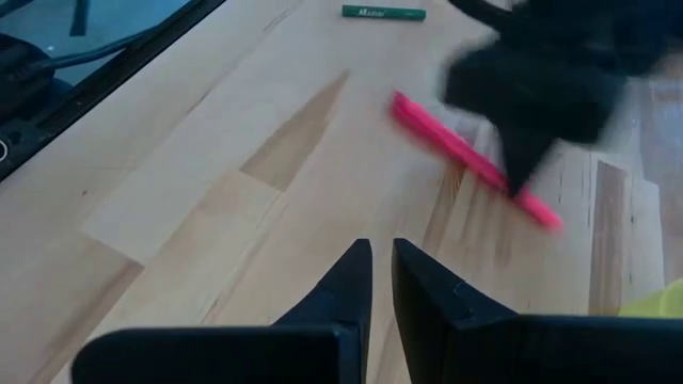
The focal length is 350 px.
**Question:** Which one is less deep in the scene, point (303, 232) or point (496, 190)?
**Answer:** point (303, 232)

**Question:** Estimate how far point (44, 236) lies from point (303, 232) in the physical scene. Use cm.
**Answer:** 12.9 cm

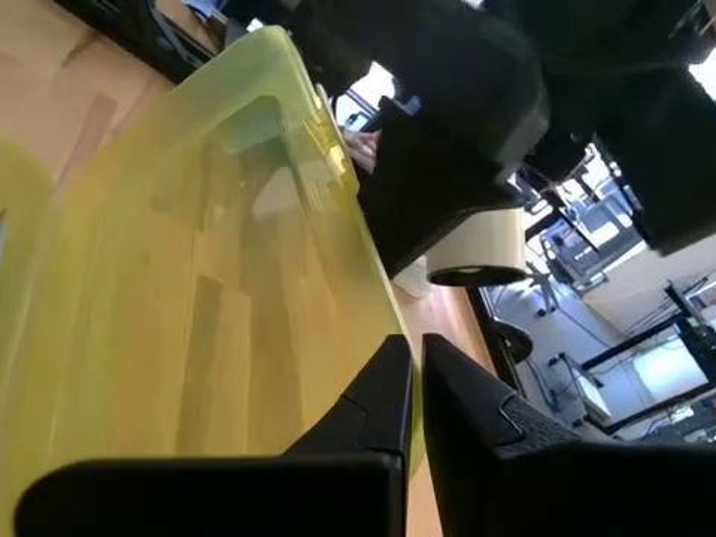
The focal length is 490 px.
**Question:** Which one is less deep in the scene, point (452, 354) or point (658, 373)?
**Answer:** point (452, 354)

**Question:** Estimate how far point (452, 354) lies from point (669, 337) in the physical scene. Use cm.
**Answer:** 399.5 cm

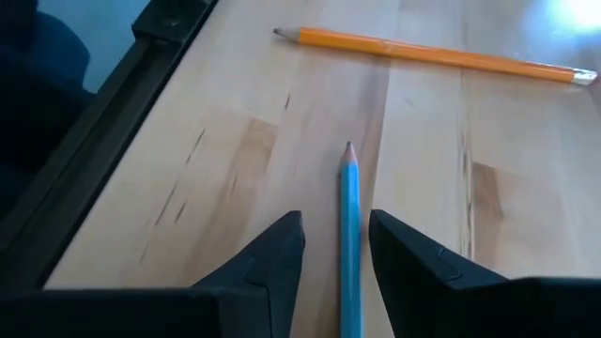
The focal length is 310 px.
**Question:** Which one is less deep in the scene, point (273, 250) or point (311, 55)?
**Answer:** point (273, 250)

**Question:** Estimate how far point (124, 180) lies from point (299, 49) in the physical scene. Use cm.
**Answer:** 9.6 cm

